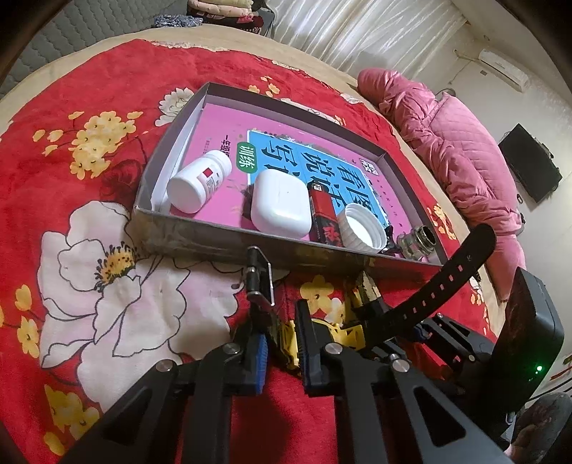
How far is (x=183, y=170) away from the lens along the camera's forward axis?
0.117 meters

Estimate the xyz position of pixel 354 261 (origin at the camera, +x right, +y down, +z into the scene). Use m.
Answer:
(0.049, 0.008, 0.148)

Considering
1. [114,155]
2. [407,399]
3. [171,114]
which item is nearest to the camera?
[407,399]

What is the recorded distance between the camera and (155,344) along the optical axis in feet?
0.309

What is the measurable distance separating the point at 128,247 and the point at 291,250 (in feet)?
0.314

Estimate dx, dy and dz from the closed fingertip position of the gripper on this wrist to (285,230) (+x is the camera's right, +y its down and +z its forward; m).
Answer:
(0.002, -0.047, 0.013)

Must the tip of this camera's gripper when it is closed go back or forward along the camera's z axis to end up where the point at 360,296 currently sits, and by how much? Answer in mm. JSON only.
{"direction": "forward", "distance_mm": 30}

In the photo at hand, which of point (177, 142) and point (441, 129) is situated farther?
point (441, 129)

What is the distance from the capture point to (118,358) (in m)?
0.077

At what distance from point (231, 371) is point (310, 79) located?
2.252 feet

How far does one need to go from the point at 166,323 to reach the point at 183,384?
2.04 inches

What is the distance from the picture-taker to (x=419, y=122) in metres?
0.649

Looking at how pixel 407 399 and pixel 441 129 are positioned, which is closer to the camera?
pixel 407 399

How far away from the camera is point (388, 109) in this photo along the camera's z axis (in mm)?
727

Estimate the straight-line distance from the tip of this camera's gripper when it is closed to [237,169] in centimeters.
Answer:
12.1

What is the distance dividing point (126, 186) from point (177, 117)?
70 mm

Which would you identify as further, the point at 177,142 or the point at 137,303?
the point at 177,142

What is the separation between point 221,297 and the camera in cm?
12.5

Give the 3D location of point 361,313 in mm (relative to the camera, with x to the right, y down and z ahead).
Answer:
(61, 50, 158)

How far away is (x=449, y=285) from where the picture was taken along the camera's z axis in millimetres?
84

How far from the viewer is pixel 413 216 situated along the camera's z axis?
0.875ft

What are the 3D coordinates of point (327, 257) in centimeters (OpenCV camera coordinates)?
(2.9, 0.5, 14.1)

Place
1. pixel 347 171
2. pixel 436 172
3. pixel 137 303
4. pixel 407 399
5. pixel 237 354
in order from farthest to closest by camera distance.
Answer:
pixel 436 172
pixel 347 171
pixel 137 303
pixel 237 354
pixel 407 399

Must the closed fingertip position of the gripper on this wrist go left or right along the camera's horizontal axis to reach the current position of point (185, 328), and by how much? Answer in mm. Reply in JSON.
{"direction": "left", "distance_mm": 54}

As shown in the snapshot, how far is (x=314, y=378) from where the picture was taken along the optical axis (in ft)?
0.217

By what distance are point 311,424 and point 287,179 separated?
0.559 feet

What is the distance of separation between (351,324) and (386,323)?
1.51 inches
